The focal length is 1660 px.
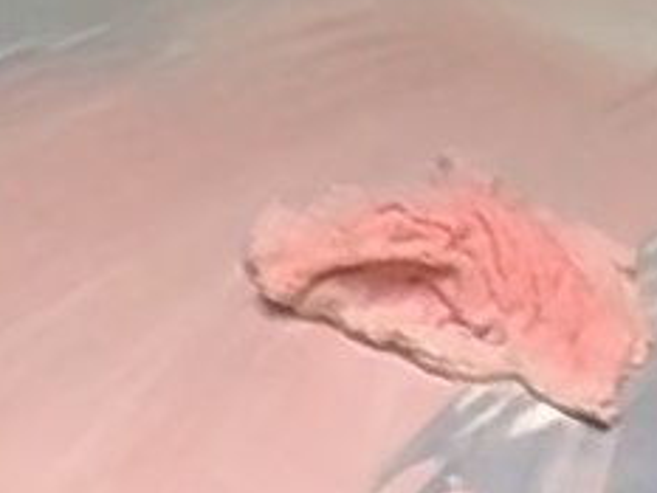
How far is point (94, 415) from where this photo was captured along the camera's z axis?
535mm

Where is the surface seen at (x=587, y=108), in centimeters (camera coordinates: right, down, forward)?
(11.7, -6.2, 73.9)

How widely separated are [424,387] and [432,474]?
3.9 centimetres

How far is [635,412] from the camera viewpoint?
1.733 ft

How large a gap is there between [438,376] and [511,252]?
0.05 metres

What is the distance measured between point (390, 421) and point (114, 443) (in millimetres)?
86

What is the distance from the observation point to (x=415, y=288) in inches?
21.20

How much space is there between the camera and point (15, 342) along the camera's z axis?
578 millimetres

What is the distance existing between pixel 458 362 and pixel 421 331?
16 mm

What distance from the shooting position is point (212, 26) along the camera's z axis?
0.80 metres

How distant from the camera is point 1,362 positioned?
1.862 feet

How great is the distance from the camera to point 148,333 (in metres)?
0.58

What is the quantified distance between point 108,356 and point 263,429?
71 millimetres

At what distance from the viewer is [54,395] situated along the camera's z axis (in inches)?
21.59

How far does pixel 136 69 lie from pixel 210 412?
0.27m

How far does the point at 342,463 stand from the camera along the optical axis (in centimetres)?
50.8

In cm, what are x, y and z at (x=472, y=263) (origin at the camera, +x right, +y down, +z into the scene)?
(4.7, 0.6, 53.9)

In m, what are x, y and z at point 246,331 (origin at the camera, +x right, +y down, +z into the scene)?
(-0.028, 0.028, 0.566)
